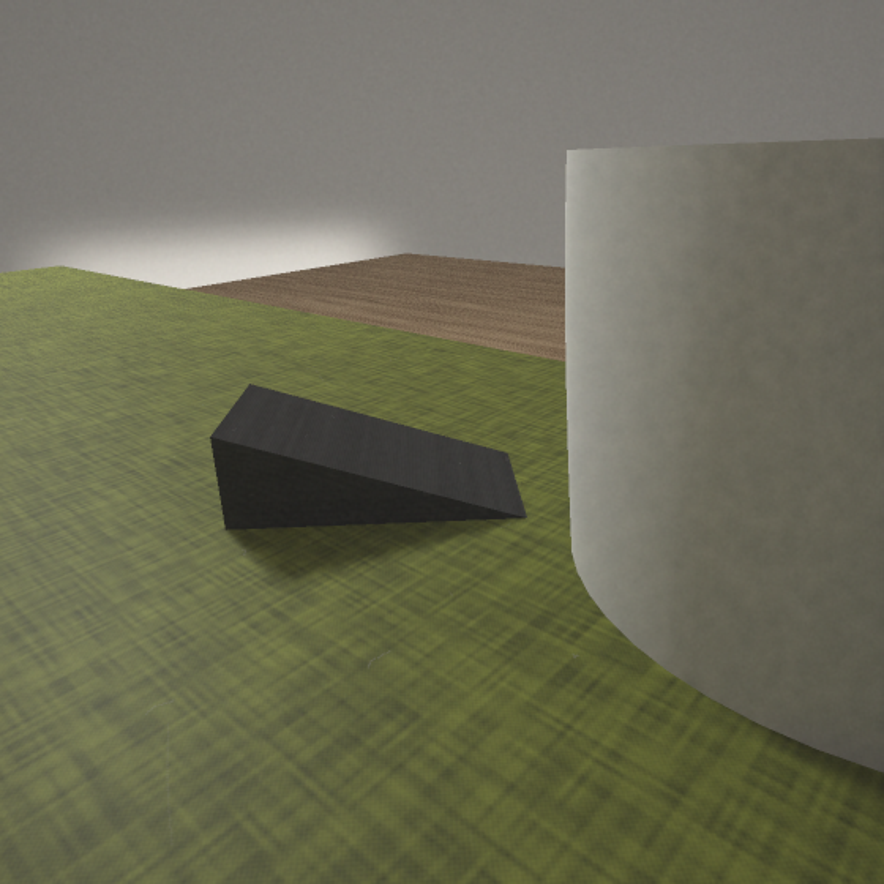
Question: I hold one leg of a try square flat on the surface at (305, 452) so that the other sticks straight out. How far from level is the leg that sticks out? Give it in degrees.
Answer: 72 deg.

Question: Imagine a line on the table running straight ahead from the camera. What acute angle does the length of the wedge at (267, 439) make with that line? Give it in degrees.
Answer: 89 deg.

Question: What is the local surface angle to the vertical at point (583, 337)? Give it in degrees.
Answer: 3 deg.

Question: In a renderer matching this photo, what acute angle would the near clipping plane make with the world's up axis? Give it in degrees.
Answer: 22 deg.

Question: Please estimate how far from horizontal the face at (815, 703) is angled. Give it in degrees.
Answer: 86 deg.

